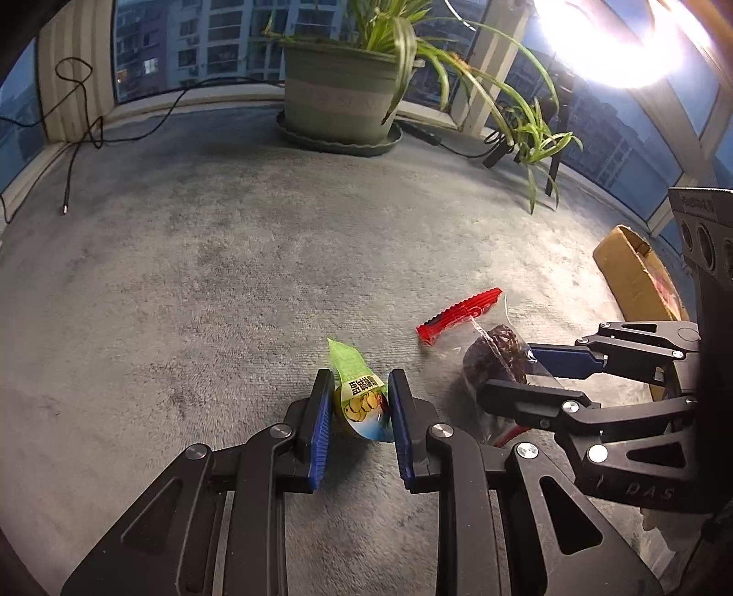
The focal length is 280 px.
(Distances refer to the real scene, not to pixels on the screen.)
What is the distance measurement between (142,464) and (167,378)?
1.93 inches

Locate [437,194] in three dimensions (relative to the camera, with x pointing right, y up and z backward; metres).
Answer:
(0.075, 0.109, -0.257)

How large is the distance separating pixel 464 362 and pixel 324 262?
0.105 metres

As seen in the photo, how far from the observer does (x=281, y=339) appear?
145 millimetres

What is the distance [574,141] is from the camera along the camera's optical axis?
418 millimetres

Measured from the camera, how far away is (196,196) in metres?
0.192

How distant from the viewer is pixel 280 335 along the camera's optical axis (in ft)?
0.478

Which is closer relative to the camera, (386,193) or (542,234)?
(386,193)

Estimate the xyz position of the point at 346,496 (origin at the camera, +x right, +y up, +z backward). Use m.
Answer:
(-0.007, -0.088, -0.107)

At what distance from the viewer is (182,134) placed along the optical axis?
0.828 ft

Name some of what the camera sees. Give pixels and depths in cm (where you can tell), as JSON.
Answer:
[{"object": "carpet", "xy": [229, 275], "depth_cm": 15.9}, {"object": "large potted plant", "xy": [339, 96], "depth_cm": 21.1}, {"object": "small green snack packet", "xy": [360, 394], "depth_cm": 11.0}, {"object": "cardboard box", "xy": [637, 275]}]

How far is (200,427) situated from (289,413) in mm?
58

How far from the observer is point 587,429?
70 mm

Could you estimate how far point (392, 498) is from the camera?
11.0cm

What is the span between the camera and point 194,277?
0.153 meters

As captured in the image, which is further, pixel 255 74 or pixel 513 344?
pixel 255 74

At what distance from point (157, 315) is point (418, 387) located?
155mm

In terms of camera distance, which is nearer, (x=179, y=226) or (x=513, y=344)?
(x=513, y=344)
